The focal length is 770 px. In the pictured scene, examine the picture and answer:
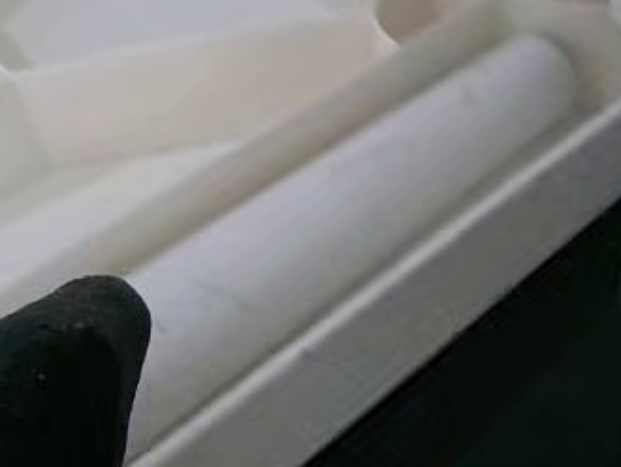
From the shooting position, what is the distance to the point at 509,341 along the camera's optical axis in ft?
0.554

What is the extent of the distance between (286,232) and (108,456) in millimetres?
78

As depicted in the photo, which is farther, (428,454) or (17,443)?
(428,454)

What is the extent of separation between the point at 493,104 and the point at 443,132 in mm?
15

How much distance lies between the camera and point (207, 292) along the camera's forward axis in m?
0.146

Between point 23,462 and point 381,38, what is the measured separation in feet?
0.540

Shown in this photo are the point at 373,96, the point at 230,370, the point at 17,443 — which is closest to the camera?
the point at 17,443

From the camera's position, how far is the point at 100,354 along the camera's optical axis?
0.272 ft

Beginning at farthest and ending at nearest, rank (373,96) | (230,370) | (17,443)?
(373,96)
(230,370)
(17,443)

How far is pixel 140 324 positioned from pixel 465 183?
3.85 inches

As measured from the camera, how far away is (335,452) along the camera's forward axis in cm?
15.8

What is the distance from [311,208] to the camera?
0.528ft

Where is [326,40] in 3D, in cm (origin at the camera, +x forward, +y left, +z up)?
(21.2, -0.5, 5.4)

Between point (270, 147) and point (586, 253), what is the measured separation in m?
0.081

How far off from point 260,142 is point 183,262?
0.161ft

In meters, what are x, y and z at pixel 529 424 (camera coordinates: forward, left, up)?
(0.154, -0.045, -0.039)

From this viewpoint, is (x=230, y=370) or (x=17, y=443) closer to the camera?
(x=17, y=443)

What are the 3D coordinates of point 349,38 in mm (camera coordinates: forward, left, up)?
(213, -11, 55)

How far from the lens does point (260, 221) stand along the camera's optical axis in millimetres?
159

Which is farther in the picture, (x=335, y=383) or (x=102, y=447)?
(x=335, y=383)

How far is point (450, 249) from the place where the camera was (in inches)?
5.91

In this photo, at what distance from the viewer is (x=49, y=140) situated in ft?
0.709

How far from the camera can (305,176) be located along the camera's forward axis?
170mm
